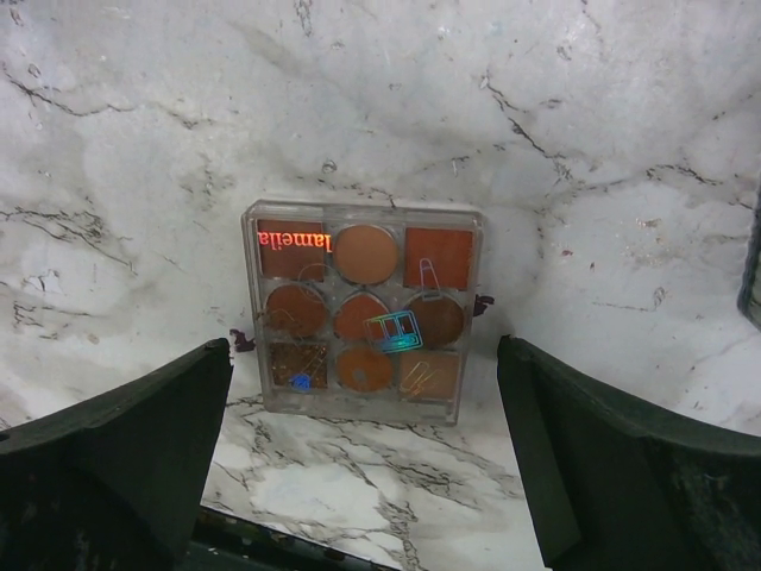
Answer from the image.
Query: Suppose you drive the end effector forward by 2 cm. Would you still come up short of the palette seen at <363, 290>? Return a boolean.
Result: false
